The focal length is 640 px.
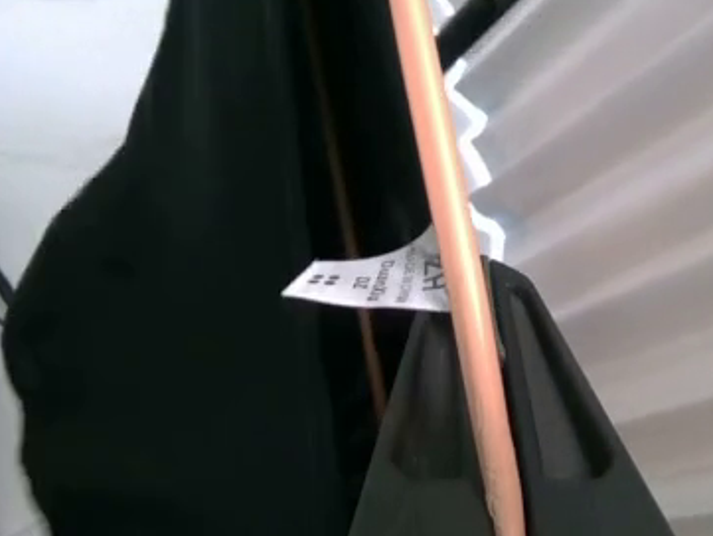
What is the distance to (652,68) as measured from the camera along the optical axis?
1249 mm

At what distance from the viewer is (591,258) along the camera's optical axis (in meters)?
1.366

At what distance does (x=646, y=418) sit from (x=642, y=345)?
14.6 cm

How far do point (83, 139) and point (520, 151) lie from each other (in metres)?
0.963

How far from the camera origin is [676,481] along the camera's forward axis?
115.2 cm

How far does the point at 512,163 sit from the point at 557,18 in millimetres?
349

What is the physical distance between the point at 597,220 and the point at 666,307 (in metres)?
0.251

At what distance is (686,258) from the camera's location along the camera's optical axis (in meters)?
1.164

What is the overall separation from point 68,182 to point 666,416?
1201 millimetres

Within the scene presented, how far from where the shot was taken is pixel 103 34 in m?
1.403

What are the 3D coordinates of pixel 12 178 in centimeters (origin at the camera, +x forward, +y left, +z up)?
(120.6, 60.8, 15.6)

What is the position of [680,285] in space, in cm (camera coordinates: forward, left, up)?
(117.1, -61.6, -3.3)

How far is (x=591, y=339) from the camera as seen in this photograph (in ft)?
4.428

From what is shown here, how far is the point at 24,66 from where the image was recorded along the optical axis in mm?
1296

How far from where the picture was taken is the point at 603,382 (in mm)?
1306

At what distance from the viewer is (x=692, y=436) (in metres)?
1.127

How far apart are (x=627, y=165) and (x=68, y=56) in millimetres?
1149

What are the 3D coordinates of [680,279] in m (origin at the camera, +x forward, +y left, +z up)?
(1.172, -0.616, -0.022)
